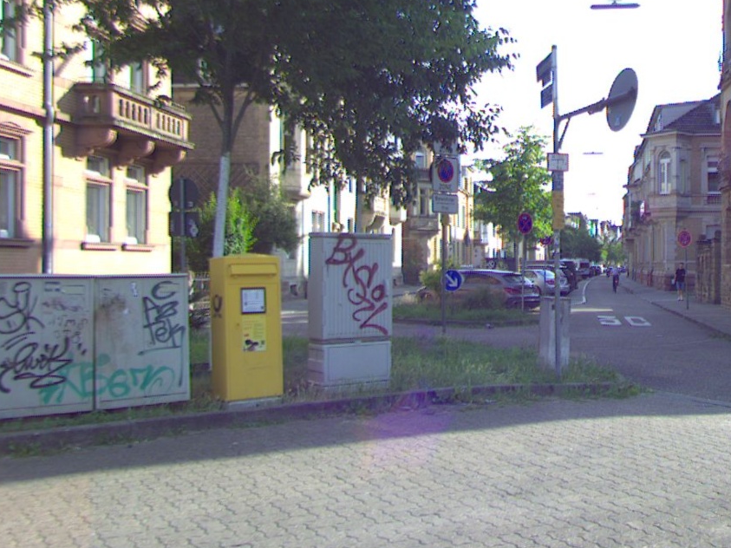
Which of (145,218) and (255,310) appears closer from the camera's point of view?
(255,310)

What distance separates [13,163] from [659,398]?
1645cm

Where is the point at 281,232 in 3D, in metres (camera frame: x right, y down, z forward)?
(-3.13, -1.55, 34.77)

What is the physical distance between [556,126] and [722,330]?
43.0 ft

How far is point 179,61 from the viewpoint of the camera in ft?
31.6

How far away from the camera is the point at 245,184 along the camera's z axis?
36.6 metres

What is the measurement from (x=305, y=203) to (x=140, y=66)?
30514 millimetres

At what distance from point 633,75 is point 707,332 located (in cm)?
1403

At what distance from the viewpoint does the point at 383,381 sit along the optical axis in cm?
843

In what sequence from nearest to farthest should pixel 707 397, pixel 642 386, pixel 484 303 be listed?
pixel 707 397, pixel 642 386, pixel 484 303

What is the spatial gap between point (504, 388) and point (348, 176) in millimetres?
5914

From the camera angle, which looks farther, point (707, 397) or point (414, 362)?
point (414, 362)

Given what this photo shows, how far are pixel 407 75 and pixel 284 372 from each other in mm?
5058

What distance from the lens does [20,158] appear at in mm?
20951

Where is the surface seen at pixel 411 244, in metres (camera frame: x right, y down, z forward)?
(3.87, -2.28, 70.33)

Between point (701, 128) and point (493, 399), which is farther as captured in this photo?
point (701, 128)

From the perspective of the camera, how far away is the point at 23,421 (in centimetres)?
690

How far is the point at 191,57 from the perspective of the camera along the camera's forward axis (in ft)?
32.2

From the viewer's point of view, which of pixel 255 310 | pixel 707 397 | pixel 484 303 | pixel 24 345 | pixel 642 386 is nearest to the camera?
pixel 24 345

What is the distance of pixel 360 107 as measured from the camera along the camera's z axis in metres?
12.3

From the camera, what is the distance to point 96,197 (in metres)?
24.2

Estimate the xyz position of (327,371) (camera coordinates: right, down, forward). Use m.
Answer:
(-0.32, 0.88, 8.24)

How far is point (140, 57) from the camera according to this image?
9.69 metres
